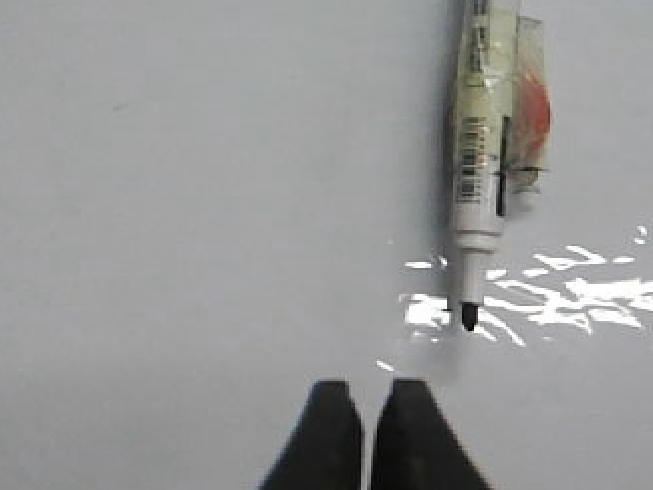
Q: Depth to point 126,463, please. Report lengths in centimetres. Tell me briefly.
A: Close to 28.0 centimetres.
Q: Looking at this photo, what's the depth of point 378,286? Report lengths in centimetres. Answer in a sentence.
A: The depth is 28.5 centimetres.
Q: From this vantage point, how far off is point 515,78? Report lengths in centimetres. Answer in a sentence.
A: It's roughly 26.9 centimetres from the lens.
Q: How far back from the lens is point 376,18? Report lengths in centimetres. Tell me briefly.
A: Maybe 29.3 centimetres.
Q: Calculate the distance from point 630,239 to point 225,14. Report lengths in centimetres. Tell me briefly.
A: Roughly 13.8 centimetres in a straight line.
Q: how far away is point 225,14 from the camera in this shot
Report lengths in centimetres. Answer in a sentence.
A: It's 29.4 centimetres away.
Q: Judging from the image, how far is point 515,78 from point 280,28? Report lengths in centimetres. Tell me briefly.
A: roughly 7.3 centimetres
